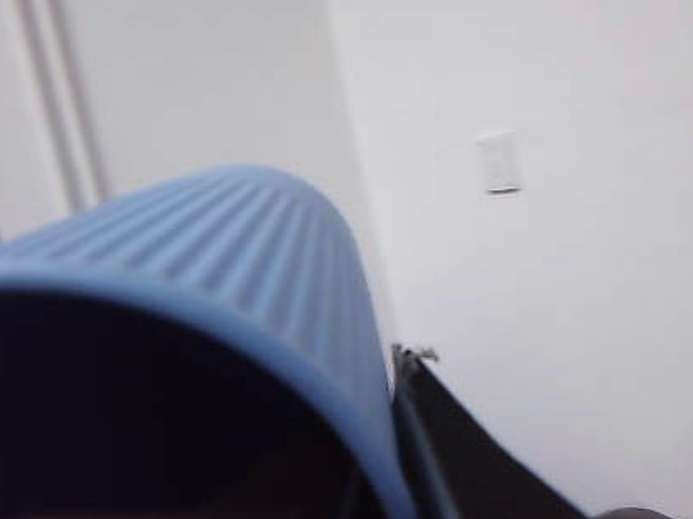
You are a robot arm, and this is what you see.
**Camera-to-surface at (199, 155) range, in centimeters?**
130.7

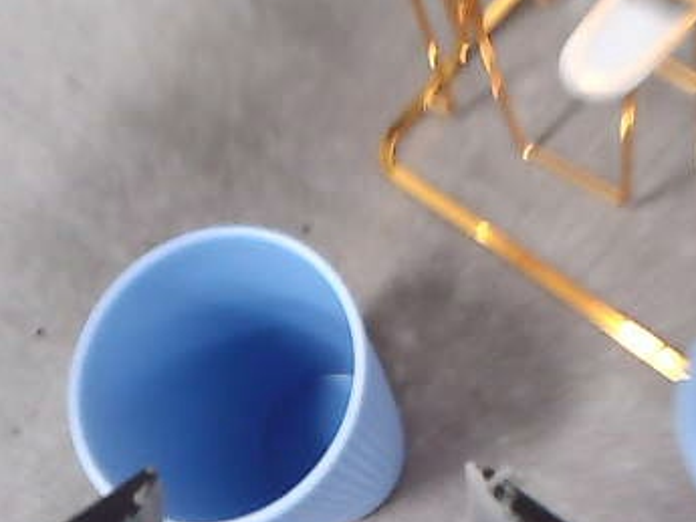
**Camera-to-rack at pixel (537, 269) range, in centimeters?**
32.9

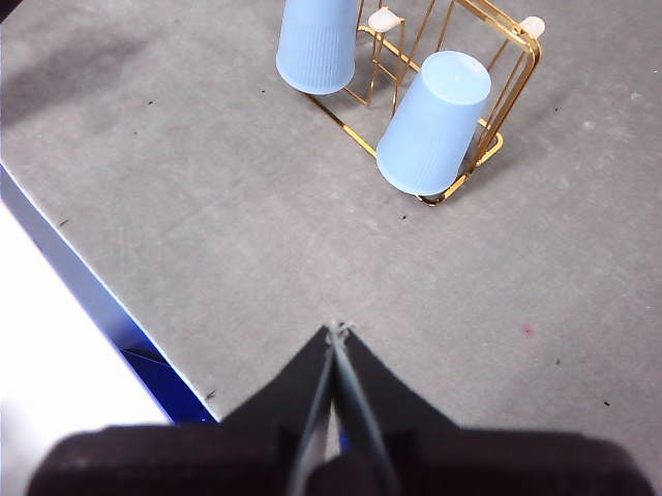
**Camera-to-surface at (320, 336) range, in centimeters?**
12.1

